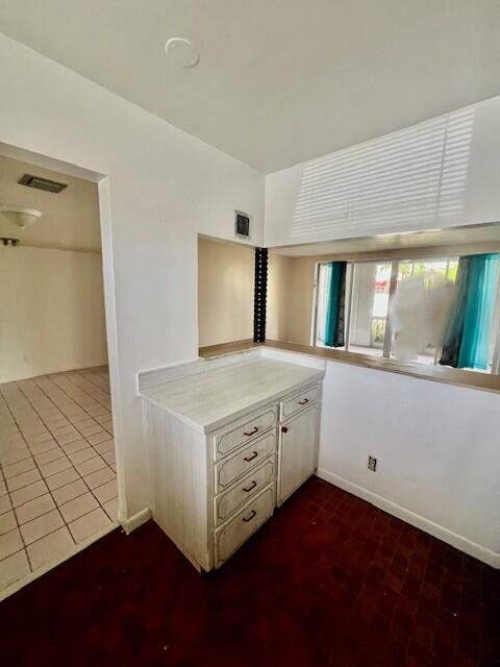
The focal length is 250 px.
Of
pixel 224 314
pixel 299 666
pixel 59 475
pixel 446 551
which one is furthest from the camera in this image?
pixel 224 314

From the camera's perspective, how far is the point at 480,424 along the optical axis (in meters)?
1.35

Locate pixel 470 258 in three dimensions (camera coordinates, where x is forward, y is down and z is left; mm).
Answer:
(2486, -730, -2158)

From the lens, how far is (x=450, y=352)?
8.68 feet

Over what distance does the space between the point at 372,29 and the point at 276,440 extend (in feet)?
6.05

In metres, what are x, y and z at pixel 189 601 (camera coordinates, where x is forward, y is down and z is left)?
(1.16, 1.22, 0.28)

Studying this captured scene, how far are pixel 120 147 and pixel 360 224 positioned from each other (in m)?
1.46

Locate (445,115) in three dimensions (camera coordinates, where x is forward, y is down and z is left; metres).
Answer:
(1.33, -1.14, -1.02)

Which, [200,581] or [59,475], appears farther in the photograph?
[59,475]

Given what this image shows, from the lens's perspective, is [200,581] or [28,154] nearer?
[28,154]

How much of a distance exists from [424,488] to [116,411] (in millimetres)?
1877

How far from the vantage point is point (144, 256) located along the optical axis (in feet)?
4.65

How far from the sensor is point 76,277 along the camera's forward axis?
14.1 ft

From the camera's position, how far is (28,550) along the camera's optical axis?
1373 mm

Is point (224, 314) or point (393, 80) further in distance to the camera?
point (224, 314)

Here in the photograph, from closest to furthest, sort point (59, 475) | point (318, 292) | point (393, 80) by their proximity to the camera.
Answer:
point (393, 80)
point (59, 475)
point (318, 292)

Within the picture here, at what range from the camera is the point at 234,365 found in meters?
2.02

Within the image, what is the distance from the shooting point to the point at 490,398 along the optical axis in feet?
4.28

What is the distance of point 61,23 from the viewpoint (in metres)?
0.90

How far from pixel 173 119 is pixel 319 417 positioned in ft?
6.96

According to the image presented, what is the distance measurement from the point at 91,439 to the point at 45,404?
3.94 feet

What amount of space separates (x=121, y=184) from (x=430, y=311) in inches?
88.2

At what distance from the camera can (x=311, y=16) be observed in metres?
0.86
